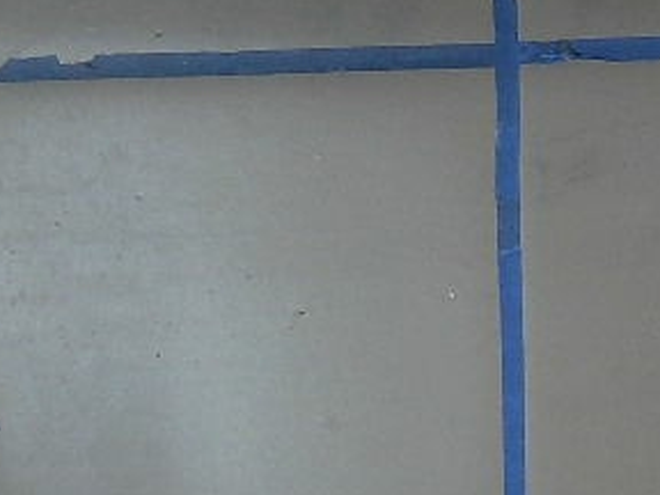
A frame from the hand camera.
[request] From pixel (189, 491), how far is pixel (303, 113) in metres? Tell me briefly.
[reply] 0.183 metres or so.
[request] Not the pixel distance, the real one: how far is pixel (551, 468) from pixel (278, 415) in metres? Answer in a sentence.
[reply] It comes to 0.127 metres.
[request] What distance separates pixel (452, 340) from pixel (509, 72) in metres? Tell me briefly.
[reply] 0.121 metres or so.
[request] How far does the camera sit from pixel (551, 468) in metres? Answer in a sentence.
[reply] That's 0.476 metres.
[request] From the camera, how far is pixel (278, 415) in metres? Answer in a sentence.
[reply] It's 0.490 metres away.
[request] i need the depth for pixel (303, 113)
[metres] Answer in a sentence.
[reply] That's 0.466 metres.
